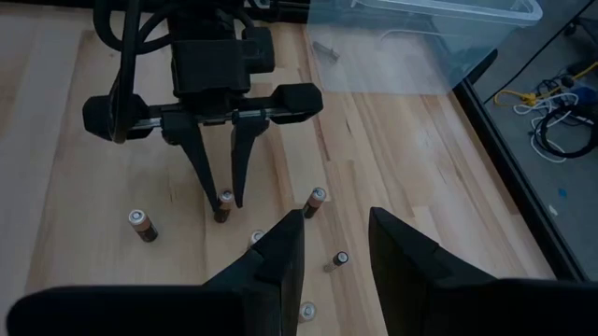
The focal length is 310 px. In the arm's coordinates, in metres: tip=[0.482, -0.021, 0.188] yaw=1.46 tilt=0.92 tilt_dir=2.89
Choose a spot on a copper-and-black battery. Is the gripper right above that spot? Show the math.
Copper-and-black battery: at (227, 196)
Spot straight below the gripper: (273, 302)
Error right in the image ~ -0.049 m
Error up in the image ~ 0.080 m
Image right, in the arm's axes = (cos(yaw), sin(yaw)) = (cos(1.46), sin(1.46)) = (0.111, 0.994)
Image up, in the arm's axes = (-sin(yaw), cos(yaw)) = (-0.994, 0.111)
Move = error right * image right + error up * image up = -0.049 * (0.111, 0.994) + 0.080 * (-0.994, 0.111) = (-0.085, -0.040) m
New position = tip + move = (0.482, -0.021) + (-0.085, -0.040) = (0.397, -0.061) m
Length of the move = sqrt((-0.085)**2 + (-0.040)**2) = 0.094 m
Lined up (within 0.02 m)? 0.094 >= 0.02, so no
